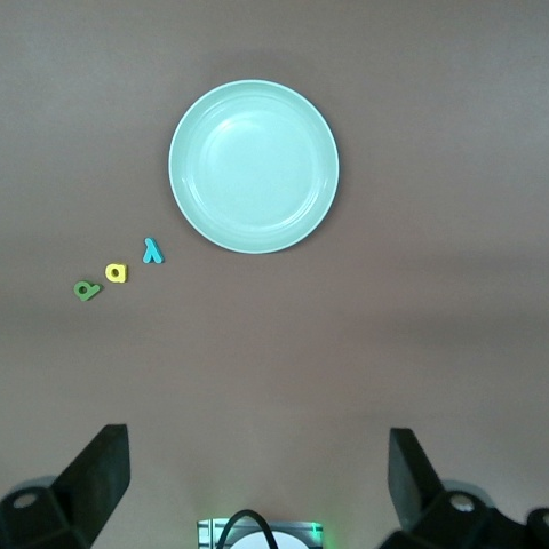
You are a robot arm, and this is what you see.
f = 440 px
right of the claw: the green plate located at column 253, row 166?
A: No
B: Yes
A
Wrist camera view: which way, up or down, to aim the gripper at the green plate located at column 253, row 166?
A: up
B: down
A
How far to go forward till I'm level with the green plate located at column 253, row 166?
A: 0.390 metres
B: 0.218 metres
A
